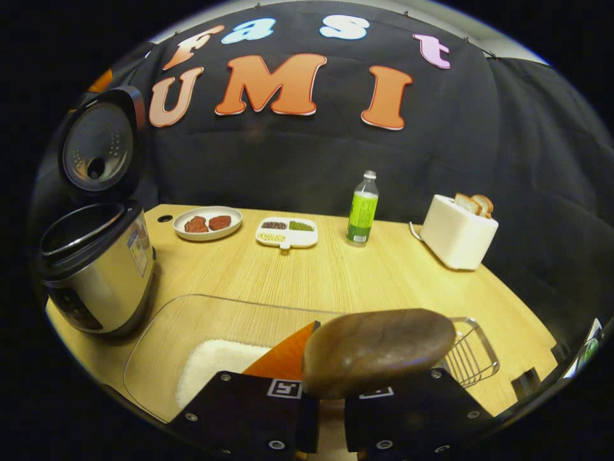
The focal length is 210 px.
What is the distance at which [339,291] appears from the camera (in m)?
0.335

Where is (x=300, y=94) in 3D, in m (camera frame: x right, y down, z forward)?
(-0.035, -0.513, 0.544)

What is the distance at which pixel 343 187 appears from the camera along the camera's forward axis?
2.287 feet

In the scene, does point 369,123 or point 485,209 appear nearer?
point 485,209

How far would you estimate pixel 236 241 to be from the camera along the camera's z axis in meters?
0.483

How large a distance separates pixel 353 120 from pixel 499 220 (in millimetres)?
734

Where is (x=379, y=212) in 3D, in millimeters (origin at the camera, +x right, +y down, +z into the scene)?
(271, -76, 734)

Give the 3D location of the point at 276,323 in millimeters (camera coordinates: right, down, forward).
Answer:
(-32, 104, 184)

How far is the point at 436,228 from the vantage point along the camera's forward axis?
0.483 meters

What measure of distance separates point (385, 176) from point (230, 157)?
1.843 feet

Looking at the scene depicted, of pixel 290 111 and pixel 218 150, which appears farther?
pixel 218 150

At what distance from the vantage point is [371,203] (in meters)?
0.454

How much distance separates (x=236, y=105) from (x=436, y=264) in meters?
0.836

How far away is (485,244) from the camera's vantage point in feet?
1.162

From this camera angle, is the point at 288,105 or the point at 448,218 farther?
the point at 288,105

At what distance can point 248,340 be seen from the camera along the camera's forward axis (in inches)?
8.10

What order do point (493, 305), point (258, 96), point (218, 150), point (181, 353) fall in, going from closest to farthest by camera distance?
point (181, 353) < point (493, 305) < point (258, 96) < point (218, 150)

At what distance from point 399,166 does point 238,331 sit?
716 millimetres

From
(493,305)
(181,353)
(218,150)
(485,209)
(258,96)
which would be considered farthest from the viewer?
(218,150)

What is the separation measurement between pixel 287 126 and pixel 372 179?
14.90 inches

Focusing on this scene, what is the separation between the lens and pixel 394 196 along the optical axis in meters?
0.698

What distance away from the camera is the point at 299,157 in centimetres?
65.9

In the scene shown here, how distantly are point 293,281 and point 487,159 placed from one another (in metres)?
0.924
